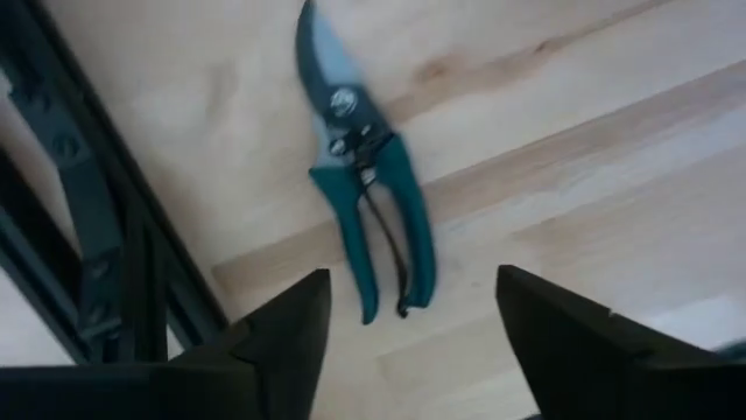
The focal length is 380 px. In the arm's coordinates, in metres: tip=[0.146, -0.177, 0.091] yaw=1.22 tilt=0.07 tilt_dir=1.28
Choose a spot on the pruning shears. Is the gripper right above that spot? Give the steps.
Pruning shears: pixel (352, 225)
Where the gripper would land: (383, 187)
Gap right in the image: about -0.016 m
Gap up in the image: about -0.021 m
Image right, in the arm's axes = (cos(yaw), sin(yaw)) = (cos(1.22), sin(1.22)) = (0.344, 0.939)
Image up, in the arm's axes = (-sin(yaw), cos(yaw)) = (-0.939, 0.344)
Move = gap right * image right + gap up * image up = -0.016 * (0.344, 0.939) + (-0.021) * (-0.939, 0.344) = (0.014, -0.022) m
Target = tip + move = (0.146, -0.177) + (0.014, -0.022) = (0.160, -0.199) m
Distance to move = sqrt(0.014^2 + (-0.022)^2) = 0.026 m
Lined up (within 0.02 m)? 0.026 >= 0.02, so no
